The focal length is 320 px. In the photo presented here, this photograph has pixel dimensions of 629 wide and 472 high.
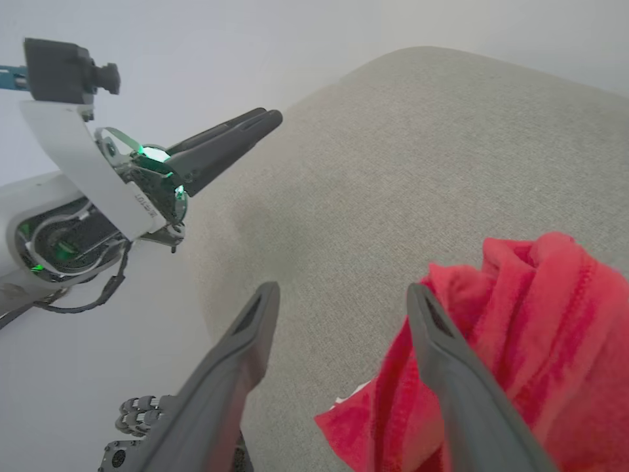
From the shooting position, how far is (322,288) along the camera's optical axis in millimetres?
286

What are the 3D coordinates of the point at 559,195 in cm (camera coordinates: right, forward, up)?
(19.9, 24.8, 3.3)

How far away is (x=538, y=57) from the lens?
21.72 inches

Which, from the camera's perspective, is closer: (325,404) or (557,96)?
(325,404)

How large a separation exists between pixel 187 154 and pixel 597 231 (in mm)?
297

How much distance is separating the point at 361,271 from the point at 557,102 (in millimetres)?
290

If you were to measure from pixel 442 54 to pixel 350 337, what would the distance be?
1.562 feet

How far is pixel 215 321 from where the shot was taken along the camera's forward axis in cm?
34.1

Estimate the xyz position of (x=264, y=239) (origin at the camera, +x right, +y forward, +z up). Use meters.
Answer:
(-0.054, 0.361, -0.004)

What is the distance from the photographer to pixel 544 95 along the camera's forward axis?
34.5 centimetres

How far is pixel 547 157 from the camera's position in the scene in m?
0.278

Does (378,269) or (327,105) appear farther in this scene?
(327,105)

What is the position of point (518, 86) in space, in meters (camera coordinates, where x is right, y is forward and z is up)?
(0.248, 0.373, 0.182)

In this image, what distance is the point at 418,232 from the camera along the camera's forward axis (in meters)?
0.274

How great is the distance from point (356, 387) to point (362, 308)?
5.8cm

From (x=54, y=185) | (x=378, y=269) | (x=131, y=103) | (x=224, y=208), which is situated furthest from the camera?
(x=131, y=103)

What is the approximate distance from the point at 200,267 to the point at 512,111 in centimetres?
40.2

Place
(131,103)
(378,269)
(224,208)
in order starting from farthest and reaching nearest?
(131,103)
(224,208)
(378,269)

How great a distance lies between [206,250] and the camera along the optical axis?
1.358 ft

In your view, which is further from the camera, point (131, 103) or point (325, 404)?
point (131, 103)

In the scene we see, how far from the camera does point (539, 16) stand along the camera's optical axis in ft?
1.671

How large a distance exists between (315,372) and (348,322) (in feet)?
0.148

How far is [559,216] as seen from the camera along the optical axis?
0.774ft
